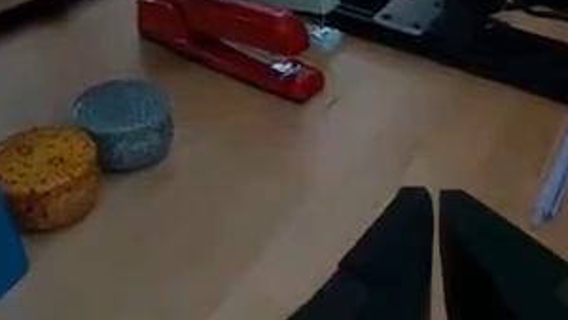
1. How much farther than the point at [230, 281] is the point at [355, 29] from the camera in centimeters? Use a full sentence.
Relative to the camera, the point at [355, 29] is deeper than the point at [230, 281] by 22.6 cm.
2. How much farther than the point at [106, 146] is the point at [224, 38] from the camera in centimeters? Use a full sentence.
Relative to the camera, the point at [224, 38] is deeper than the point at [106, 146] by 10.9 cm.
3. What's the range from the camera to the point at [406, 158] in centimeters? Use a full sentence.
The picture puts the point at [406, 158] at a depth of 45.2 cm.
4. Distance, the point at [230, 281] to the point at [355, 29] in centimeters? Use a full sentence.
The 3D distance between the point at [230, 281] and the point at [355, 29] comes to 31.7 cm.
5. For this image, is the point at [99, 252] less than 30 cm away from the camera?
no
6. Distance of the point at [247, 205] from the lens in centimeters? Use a full sentence.
The camera's distance to the point at [247, 205] comes out to 41.5 cm.
